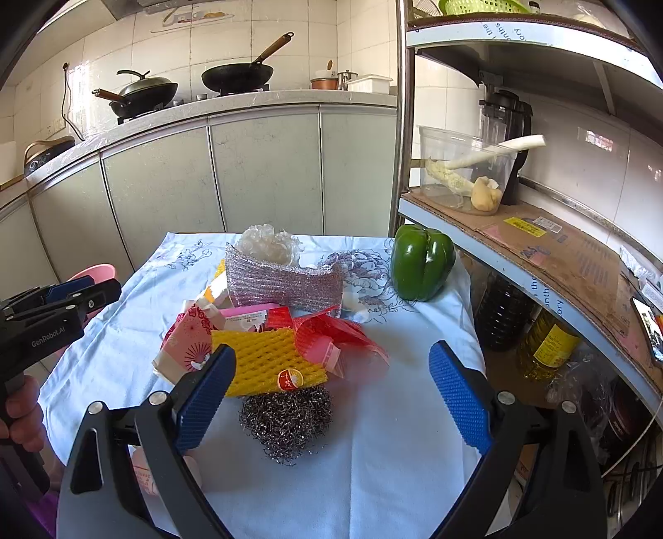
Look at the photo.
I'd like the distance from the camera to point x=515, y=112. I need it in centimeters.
38.8 cm.
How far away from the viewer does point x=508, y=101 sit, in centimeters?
Point x=508, y=101 sits about 39.9 cm away.
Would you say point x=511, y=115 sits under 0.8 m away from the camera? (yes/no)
Yes.
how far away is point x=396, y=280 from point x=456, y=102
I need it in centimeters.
Just about 79.5 cm.
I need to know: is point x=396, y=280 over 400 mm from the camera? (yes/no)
No.
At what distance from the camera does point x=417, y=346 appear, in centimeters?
About 24.6 cm.
